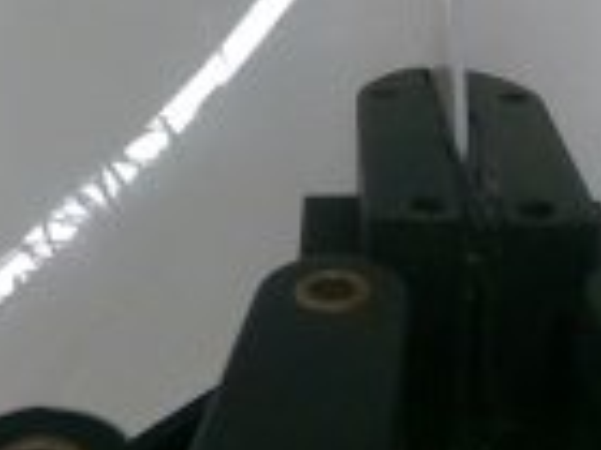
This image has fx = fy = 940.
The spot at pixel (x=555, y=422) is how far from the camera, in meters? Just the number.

0.089

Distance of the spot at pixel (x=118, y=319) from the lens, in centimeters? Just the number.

17.6

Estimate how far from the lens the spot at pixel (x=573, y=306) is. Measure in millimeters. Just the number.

87

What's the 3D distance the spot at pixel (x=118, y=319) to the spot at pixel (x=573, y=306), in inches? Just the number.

4.2

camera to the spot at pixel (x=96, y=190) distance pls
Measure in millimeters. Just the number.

177

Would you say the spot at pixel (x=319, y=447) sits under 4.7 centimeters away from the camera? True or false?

false

